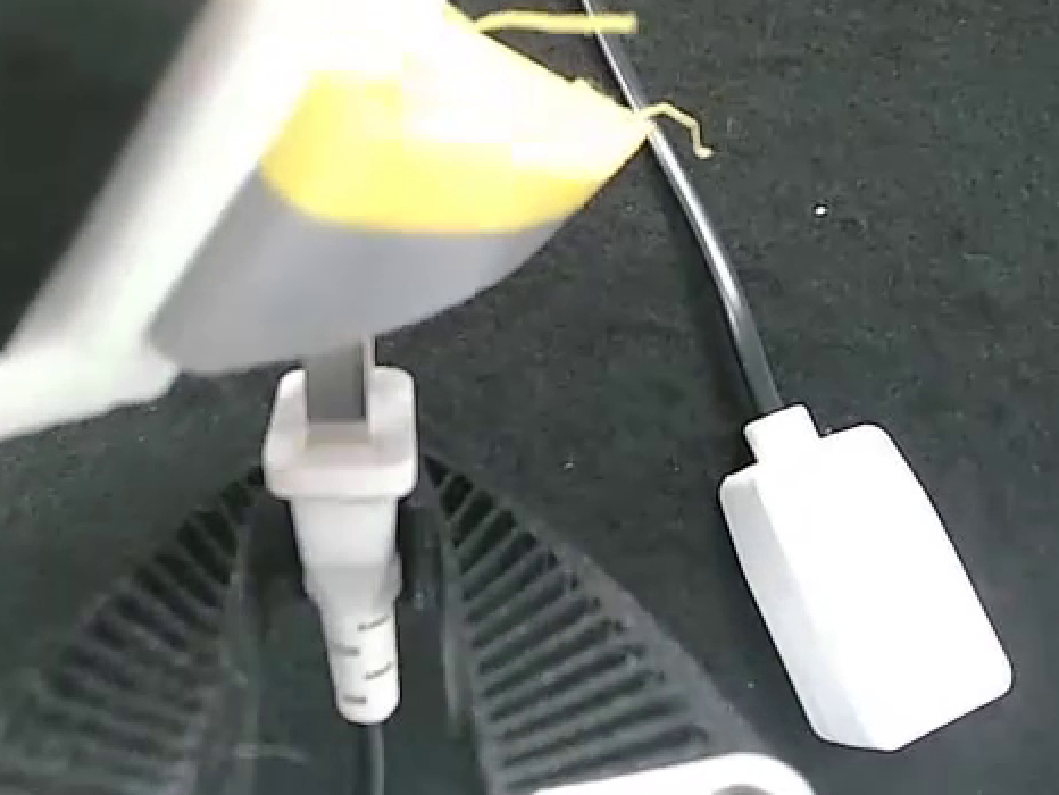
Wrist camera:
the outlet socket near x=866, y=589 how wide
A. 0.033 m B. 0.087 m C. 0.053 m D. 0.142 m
A.
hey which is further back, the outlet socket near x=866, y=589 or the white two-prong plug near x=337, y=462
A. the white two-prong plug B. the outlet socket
B.
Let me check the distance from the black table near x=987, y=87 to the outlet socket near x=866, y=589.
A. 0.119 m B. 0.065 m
A.
